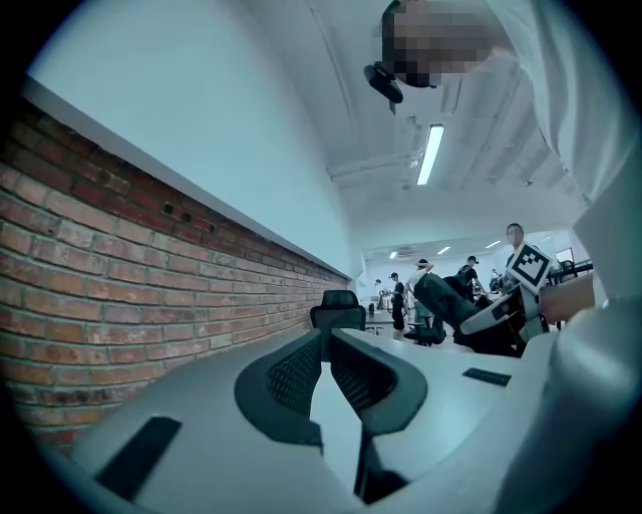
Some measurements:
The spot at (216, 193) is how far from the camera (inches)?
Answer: Around 16.8 inches
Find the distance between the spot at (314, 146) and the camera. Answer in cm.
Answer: Around 149.1 centimeters
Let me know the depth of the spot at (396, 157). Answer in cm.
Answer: Around 162.7 centimeters
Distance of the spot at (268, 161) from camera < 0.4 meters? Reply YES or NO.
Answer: NO
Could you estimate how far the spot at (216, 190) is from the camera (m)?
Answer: Around 0.426 meters
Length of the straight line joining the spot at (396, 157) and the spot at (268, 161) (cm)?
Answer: Around 172.0 centimeters
